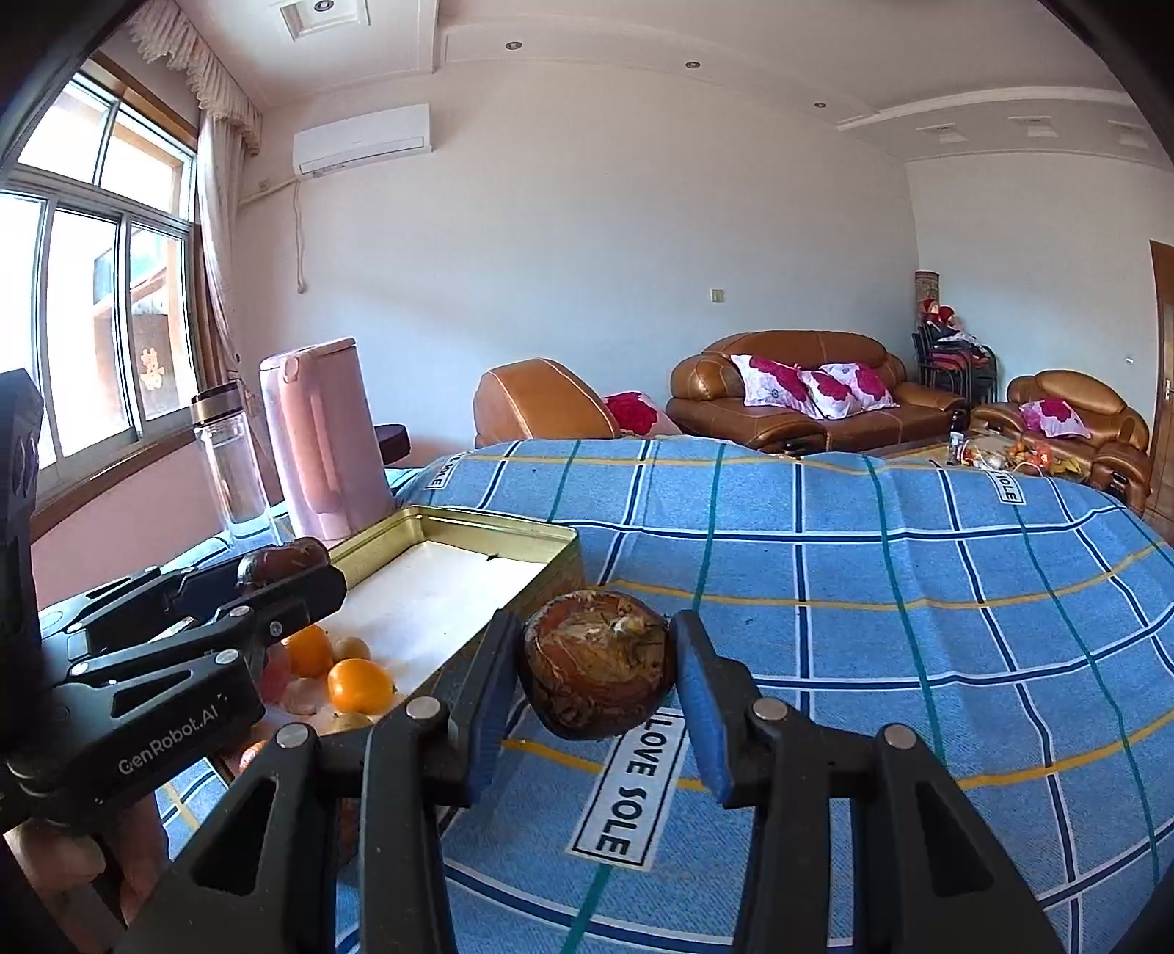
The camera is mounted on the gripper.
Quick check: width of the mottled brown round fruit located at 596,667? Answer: 4 cm
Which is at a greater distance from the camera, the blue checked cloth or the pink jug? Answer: the pink jug
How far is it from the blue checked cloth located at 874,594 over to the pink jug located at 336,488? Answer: 51 cm
